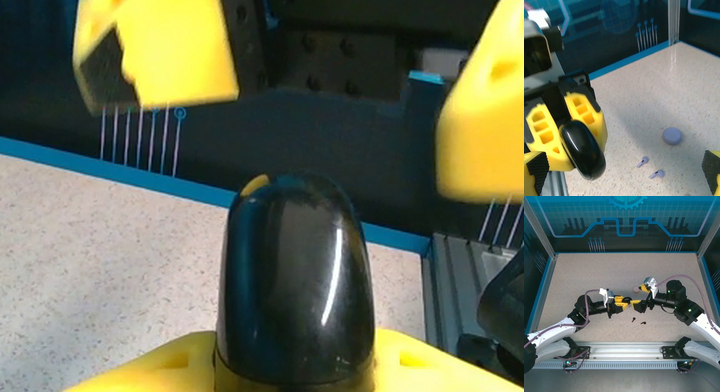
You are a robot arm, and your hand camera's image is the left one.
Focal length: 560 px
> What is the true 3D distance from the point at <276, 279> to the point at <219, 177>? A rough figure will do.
72 cm
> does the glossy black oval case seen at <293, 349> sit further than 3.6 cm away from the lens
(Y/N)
Y
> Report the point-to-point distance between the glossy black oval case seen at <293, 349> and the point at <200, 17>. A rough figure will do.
13 cm
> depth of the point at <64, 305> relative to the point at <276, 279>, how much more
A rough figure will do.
45 cm
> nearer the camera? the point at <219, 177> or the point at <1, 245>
The point at <1, 245>
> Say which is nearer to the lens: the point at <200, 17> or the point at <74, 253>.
The point at <200, 17>
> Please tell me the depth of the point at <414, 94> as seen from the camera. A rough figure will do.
67 cm
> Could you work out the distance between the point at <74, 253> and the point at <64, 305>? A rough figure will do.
9 cm
